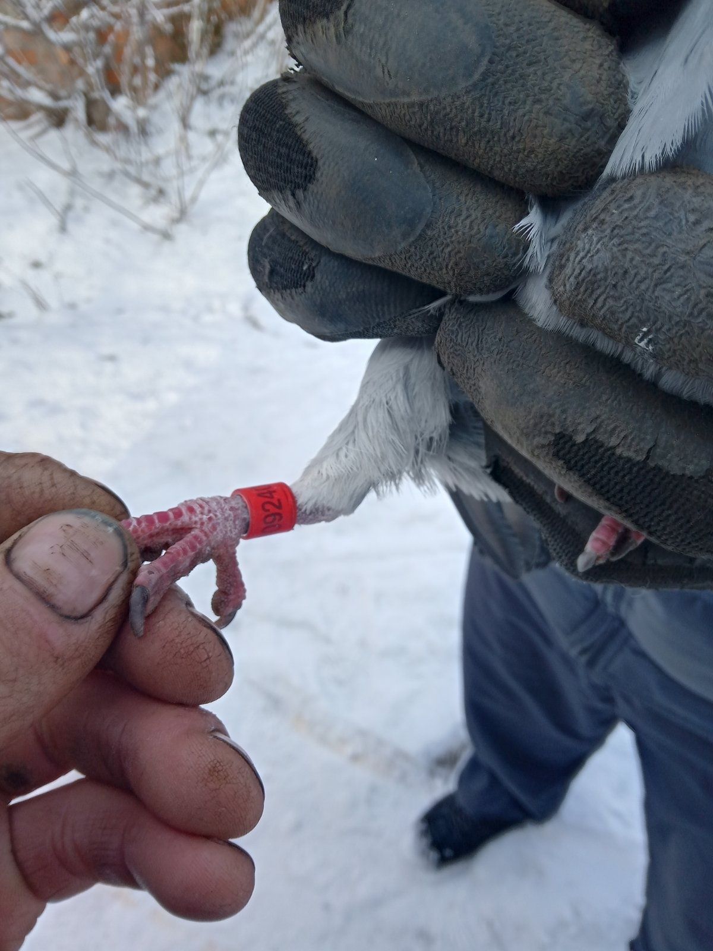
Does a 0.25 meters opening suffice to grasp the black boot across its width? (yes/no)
yes
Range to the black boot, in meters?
1.40 meters.
